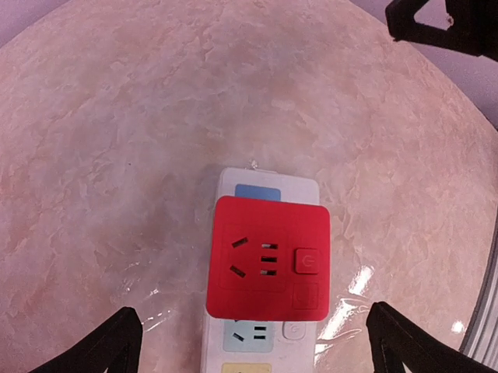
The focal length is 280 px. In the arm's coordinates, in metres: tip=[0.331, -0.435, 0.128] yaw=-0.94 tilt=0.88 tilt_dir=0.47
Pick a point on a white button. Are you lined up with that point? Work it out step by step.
White button: pixel (294, 330)
Spot straight below the gripper: (244, 318)
Error right in the image ≈ 0.043 m
Error up in the image ≈ -0.015 m
Image right, in the arm's axes = (cos(yaw), sin(yaw)) = (cos(-0.94), sin(-0.94)) = (0.590, -0.808)
Image up, in the arm's axes = (-sin(yaw), cos(yaw)) = (0.808, 0.590)
Move = error right * image right + error up * image up = 0.043 * (0.590, -0.808) + (-0.015) * (0.808, 0.590) = (0.013, -0.044) m
Goal = tip + move = (0.331, -0.435) + (0.013, -0.044) = (0.344, -0.479) m
Length of the move = sqrt(0.013^2 + (-0.044)^2) = 0.046 m
Lined up (within 0.02 m)? 0.046 >= 0.02, so no
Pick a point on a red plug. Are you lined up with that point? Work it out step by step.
Red plug: pixel (270, 264)
Spot straight below the gripper: (244, 318)
Error right in the image ≈ 0.013 m
Error up in the image ≈ 0.024 m
Image right, in the arm's axes = (cos(yaw), sin(yaw)) = (cos(-0.94), sin(-0.94)) = (0.590, -0.808)
Image up, in the arm's axes = (-sin(yaw), cos(yaw)) = (0.808, 0.590)
Move = error right * image right + error up * image up = 0.013 * (0.590, -0.808) + 0.024 * (0.808, 0.590) = (0.027, 0.004) m
Goal = tip + move = (0.331, -0.435) + (0.027, 0.004) = (0.358, -0.431) m
Length of the move = sqrt(0.027^2 + 0.004^2) = 0.027 m
Lined up (within 0.02 m)? 0.027 >= 0.02, so no
